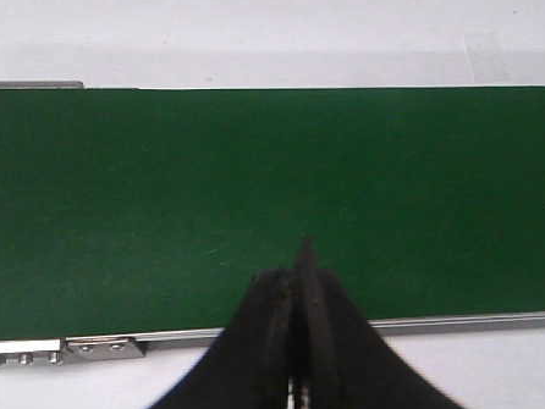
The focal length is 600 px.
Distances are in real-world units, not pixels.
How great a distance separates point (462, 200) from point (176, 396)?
1.039 feet

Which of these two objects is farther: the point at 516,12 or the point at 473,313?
the point at 516,12

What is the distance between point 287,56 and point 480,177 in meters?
0.18

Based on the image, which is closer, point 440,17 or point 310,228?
point 310,228

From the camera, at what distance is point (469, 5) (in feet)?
1.64

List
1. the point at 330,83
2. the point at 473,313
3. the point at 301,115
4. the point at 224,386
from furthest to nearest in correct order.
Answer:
the point at 330,83
the point at 301,115
the point at 473,313
the point at 224,386

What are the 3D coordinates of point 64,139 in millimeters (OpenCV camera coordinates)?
(-123, -38, 358)

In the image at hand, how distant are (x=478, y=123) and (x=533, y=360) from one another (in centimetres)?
16.1

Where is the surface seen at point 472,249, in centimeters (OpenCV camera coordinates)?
(11.8, 2.7, 35.2)

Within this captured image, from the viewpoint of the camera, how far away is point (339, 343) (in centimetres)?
8.5

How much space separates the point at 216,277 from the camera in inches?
13.24

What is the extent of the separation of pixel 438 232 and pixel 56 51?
30.6 cm

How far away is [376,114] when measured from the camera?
14.94 inches

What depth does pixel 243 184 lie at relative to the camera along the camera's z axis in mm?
357

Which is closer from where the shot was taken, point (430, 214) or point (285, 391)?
point (285, 391)

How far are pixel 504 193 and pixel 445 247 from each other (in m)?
0.05

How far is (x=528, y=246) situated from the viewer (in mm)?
355

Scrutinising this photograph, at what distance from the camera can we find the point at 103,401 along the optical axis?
371 millimetres

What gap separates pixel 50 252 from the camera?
1.098 feet

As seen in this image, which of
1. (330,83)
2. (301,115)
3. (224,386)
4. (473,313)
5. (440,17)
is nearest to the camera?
(224,386)

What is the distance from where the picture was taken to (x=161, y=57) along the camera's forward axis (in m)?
0.46

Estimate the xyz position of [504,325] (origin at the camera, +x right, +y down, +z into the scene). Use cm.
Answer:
(15.5, 8.0, 40.3)

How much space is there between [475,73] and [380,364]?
442 mm
